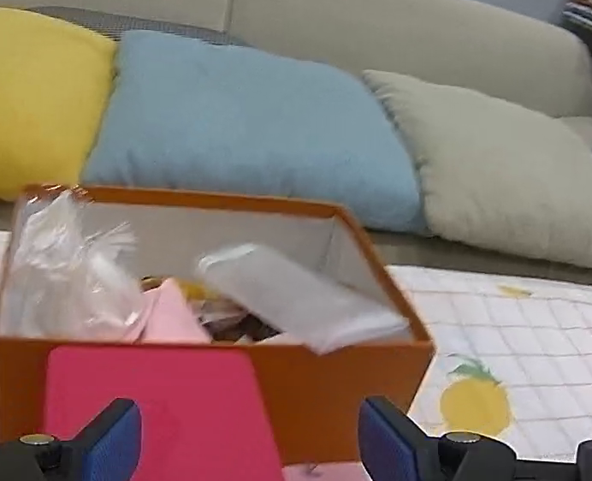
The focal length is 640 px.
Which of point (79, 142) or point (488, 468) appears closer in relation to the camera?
point (488, 468)

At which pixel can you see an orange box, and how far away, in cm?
(340, 401), 43.3 cm

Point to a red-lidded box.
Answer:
[156, 442]

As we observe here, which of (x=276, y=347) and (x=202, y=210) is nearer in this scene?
(x=276, y=347)

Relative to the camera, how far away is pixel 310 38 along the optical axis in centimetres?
135.6

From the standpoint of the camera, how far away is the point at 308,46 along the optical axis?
135.7 cm

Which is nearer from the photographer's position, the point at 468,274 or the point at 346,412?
the point at 346,412

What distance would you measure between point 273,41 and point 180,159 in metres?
0.715

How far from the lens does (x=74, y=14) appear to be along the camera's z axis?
1.083 metres

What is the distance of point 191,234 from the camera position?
579 mm

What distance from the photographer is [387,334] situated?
43.4cm

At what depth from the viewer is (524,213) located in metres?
0.809

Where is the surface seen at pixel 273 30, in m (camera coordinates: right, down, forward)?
(-0.045, -0.455, 1.335)

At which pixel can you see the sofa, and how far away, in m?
(332, 22), 1.366 m

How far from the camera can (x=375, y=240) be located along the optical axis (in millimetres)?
830

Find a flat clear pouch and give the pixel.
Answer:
(297, 291)

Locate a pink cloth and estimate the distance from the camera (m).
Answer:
(172, 317), 0.464 m

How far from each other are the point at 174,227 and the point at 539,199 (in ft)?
1.666

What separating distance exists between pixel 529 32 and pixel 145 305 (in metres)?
1.387

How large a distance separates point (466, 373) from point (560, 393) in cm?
10.9

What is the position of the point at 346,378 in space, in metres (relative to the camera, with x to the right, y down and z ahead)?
(0.034, 0.092, 0.422)

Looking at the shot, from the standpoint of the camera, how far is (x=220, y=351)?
1.238 feet
